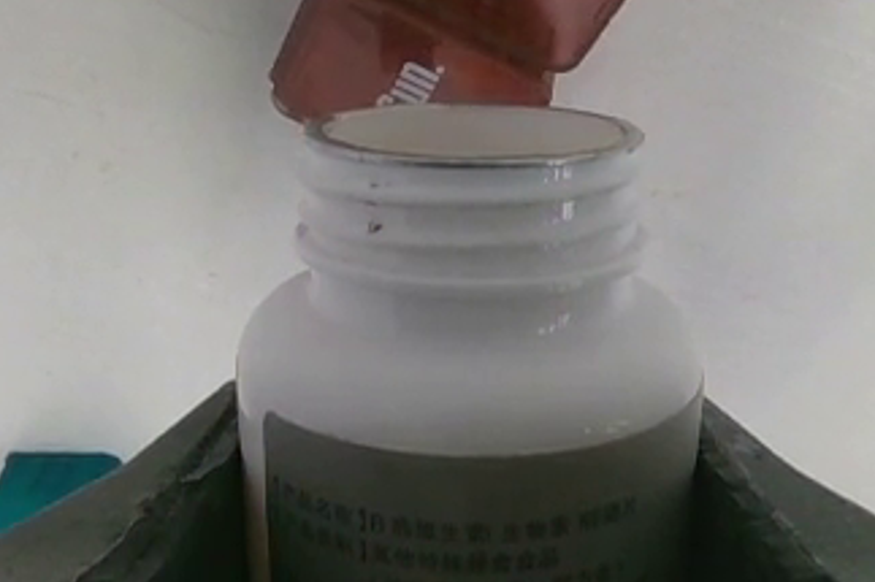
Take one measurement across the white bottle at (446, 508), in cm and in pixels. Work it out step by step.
Physical size ~ 4.5 cm
Edges: (247, 508), (684, 508)
Size in the image = 684 - 247 = 437 px
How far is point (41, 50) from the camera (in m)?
0.198
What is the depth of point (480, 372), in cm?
9.5
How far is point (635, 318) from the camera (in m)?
0.105
